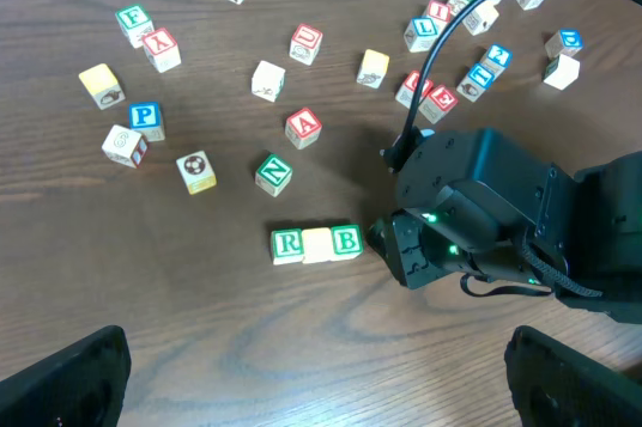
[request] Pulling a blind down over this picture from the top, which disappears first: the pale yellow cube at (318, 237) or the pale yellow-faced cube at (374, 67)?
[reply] the pale yellow-faced cube
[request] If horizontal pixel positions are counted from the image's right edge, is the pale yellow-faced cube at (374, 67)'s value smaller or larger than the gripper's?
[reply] smaller
